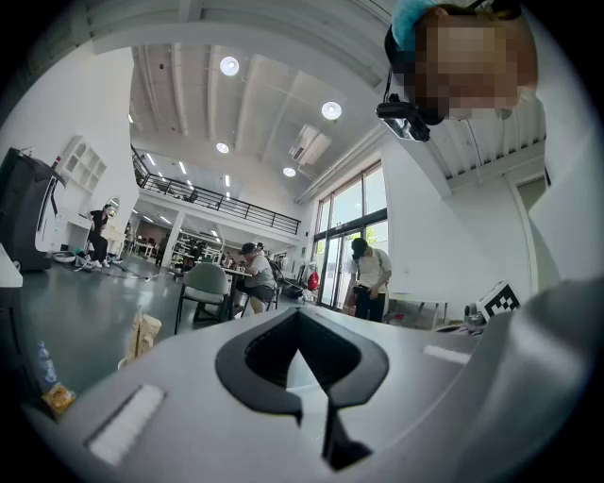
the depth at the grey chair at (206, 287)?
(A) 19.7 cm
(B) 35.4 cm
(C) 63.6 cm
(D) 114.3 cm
(D)
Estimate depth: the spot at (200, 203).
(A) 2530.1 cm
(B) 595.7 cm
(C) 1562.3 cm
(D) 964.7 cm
(B)
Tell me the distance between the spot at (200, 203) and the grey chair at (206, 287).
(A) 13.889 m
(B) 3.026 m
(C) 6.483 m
(C)
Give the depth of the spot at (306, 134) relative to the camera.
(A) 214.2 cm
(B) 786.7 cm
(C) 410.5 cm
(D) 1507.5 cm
(C)
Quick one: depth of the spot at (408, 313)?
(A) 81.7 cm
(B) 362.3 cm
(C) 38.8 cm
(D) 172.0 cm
(D)
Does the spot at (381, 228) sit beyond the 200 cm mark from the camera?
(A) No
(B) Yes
(B)
